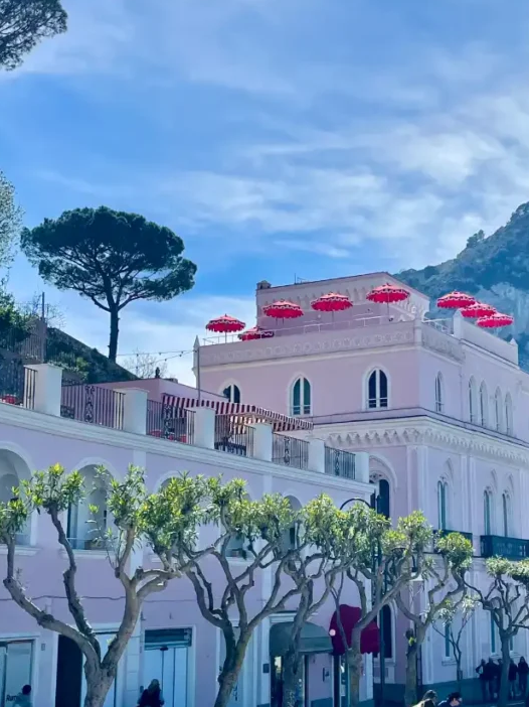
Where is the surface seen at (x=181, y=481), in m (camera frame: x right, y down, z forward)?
(-1.27, 1.96, 17.19)

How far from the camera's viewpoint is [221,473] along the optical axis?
2849 centimetres

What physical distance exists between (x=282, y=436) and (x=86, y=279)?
2626 centimetres

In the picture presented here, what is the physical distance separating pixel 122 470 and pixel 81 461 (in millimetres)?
1458

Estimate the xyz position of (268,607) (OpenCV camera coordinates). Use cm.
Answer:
(6, 441, 1947)

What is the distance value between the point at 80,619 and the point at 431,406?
29154 millimetres

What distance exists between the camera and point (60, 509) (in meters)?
16.1

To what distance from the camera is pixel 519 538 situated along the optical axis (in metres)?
48.1

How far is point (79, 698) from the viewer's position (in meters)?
23.7

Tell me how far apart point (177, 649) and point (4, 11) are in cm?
2843

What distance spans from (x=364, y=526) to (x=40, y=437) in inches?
275

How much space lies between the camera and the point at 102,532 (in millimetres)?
24217

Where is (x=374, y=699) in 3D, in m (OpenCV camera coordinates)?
(3.59, 11.26, 36.37)

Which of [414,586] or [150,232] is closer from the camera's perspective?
[414,586]

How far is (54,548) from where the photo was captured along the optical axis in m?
23.3

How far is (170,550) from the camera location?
17.2m

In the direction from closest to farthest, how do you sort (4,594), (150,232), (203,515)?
1. (203,515)
2. (4,594)
3. (150,232)

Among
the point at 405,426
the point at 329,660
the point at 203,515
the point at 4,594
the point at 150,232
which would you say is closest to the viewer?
the point at 203,515

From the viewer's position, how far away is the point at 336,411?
143 ft

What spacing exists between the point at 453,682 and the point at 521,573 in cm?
725

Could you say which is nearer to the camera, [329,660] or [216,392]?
[329,660]

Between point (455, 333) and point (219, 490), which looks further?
point (455, 333)

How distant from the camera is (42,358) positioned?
33.8m
